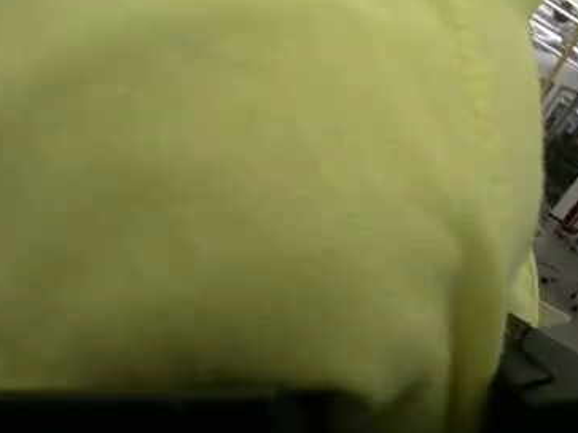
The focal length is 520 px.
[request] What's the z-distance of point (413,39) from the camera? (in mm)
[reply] It's 67 millimeters away.
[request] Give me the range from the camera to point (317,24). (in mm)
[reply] 64 millimeters or so.
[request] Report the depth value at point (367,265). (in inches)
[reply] Its depth is about 2.4 inches.
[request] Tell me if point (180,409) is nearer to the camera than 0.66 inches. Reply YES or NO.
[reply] NO
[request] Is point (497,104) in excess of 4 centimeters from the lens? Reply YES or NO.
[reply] YES
